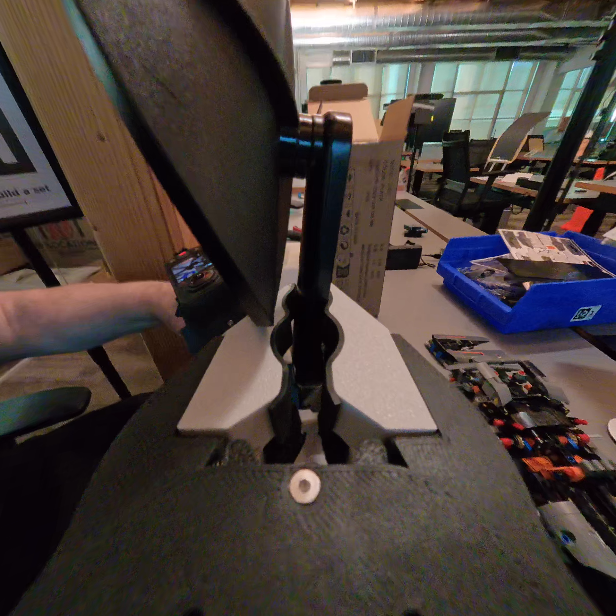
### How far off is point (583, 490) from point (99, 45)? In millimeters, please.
376 mm

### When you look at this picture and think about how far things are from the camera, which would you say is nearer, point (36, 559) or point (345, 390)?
point (345, 390)

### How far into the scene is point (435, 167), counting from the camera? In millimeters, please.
3767 mm

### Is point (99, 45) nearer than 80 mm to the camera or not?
yes

